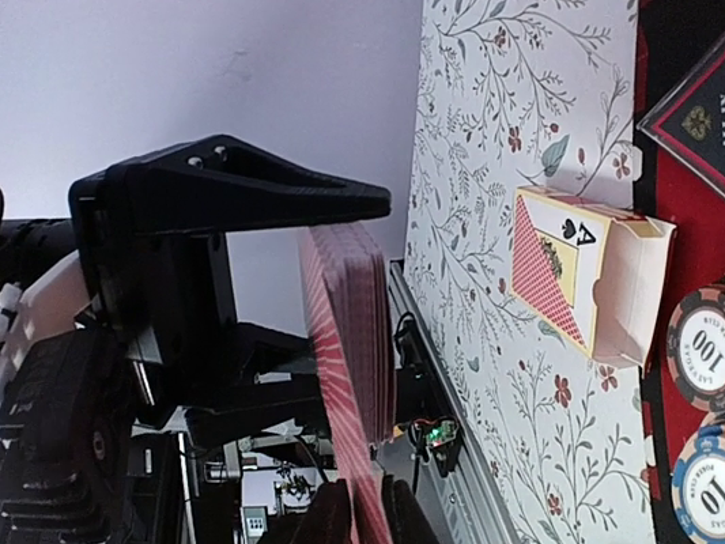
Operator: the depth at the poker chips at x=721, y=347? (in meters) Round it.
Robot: 0.11 m
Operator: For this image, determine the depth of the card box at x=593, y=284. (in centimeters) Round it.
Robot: 18 cm
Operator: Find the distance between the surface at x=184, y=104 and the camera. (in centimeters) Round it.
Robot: 51 cm
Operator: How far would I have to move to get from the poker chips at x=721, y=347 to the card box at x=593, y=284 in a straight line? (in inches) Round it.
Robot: 3 in
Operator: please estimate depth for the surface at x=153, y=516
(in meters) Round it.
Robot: 4.27 m
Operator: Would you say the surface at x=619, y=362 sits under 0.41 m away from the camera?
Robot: yes
